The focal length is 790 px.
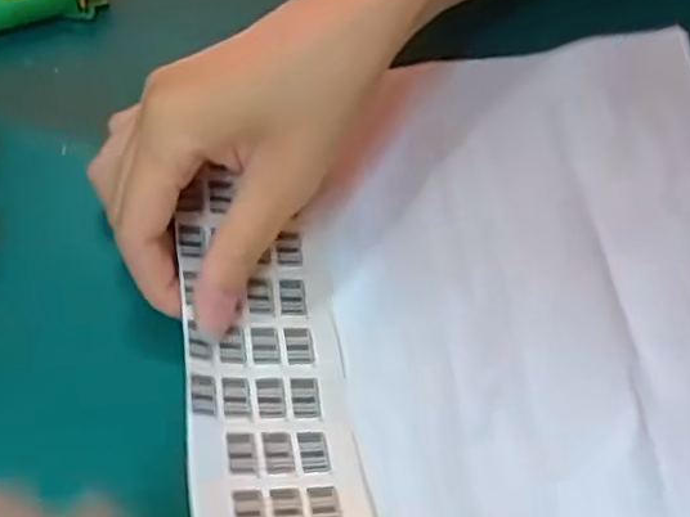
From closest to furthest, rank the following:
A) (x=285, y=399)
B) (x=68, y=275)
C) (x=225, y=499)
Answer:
(x=225, y=499)
(x=285, y=399)
(x=68, y=275)

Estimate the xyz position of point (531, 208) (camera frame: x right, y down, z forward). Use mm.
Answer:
(73, -19, 338)

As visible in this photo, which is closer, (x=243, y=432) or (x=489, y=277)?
(x=243, y=432)

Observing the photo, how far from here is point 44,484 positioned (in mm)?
286

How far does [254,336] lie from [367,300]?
0.048 m

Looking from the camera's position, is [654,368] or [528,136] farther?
[528,136]

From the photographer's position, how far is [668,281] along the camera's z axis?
0.329 metres

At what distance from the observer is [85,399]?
11.88 inches

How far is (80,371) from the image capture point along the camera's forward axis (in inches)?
11.96

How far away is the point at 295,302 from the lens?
303 millimetres

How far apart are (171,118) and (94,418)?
0.126 meters

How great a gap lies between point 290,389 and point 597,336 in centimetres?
11.8

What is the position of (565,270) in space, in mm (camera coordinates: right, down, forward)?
(83, 5, 326)

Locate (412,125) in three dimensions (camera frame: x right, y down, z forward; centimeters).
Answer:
(2.7, -5.6, 34.6)

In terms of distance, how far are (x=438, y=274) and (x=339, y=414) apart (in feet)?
0.234

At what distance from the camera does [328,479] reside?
10.68 inches

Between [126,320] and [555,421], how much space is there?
167mm

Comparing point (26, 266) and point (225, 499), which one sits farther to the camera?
point (26, 266)

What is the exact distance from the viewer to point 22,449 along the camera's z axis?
0.946 feet

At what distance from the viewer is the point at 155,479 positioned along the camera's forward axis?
29.5 cm

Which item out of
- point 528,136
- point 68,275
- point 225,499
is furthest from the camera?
point 528,136

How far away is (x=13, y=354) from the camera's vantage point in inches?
11.67

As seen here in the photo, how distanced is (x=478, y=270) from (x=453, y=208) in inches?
1.11
